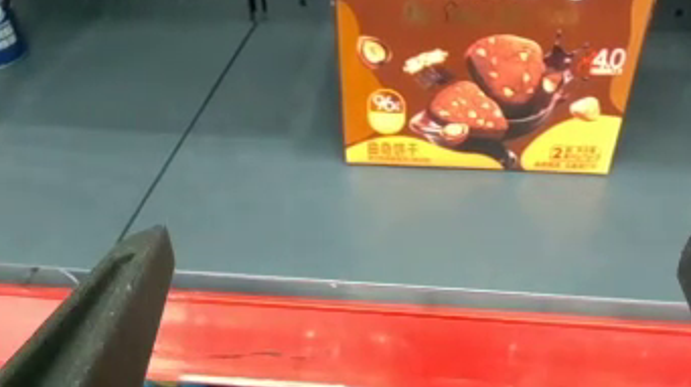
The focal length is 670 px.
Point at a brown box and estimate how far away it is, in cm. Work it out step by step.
Position in the image: (505, 39)
Edges: (339, 40), (641, 40)
Apparent span = 641 - 339 = 302 px
Physical span ≈ 13.2 cm
Distance = focal length × physical span / apparent span = 670 × 13.2 / 302 = 29.3 cm
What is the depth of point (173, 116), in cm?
38.3
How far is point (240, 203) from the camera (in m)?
0.321
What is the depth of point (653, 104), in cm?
39.6
